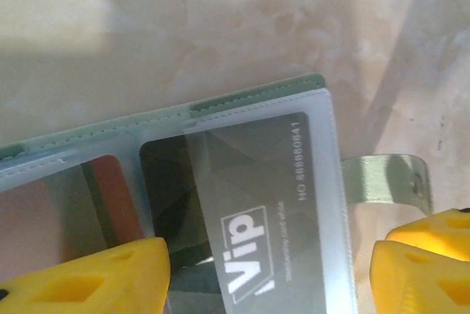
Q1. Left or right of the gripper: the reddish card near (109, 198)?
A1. left

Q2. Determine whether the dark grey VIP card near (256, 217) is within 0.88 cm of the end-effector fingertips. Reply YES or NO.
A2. NO

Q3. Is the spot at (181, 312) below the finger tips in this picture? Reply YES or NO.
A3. YES

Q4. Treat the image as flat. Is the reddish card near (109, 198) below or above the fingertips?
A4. above

